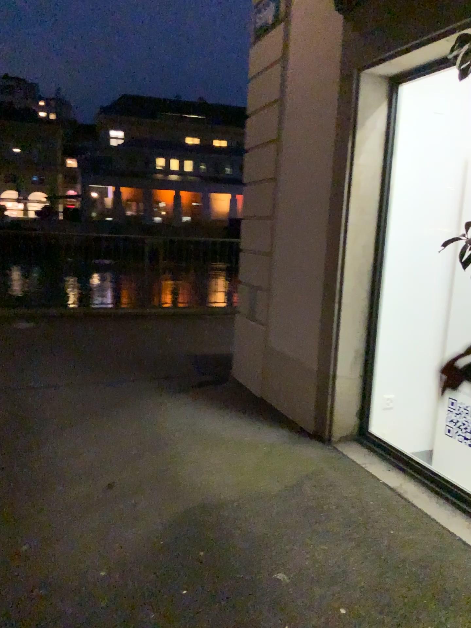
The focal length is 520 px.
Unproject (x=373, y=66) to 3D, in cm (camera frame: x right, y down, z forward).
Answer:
(72, -126, 273)

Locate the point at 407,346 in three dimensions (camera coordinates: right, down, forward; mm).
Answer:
(1127, 253, 3408)

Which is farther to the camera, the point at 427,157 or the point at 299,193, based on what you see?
the point at 299,193

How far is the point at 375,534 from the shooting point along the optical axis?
89.6 inches

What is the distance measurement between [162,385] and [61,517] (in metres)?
1.92

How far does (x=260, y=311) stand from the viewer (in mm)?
4027

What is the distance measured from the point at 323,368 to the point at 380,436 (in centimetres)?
65

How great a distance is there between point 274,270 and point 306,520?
1.96 meters

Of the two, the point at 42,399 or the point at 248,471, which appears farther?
the point at 42,399

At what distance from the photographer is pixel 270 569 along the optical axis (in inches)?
80.9

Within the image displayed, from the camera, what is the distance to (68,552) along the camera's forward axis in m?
2.16

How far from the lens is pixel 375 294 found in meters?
3.21

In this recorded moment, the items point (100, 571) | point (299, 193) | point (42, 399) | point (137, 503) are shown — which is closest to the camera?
point (100, 571)

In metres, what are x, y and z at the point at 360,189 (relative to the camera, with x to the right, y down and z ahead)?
(0.73, -0.68, 3.03)

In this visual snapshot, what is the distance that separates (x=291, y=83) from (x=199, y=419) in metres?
2.41

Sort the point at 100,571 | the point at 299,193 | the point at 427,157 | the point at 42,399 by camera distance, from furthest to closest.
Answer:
the point at 42,399, the point at 299,193, the point at 427,157, the point at 100,571

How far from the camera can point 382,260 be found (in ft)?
10.4

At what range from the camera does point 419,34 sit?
2.48 metres

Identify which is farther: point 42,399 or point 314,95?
point 42,399

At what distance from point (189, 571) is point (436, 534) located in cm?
108

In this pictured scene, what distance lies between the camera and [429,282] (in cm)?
339

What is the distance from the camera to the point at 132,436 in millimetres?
3264

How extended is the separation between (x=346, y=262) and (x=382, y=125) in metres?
0.81
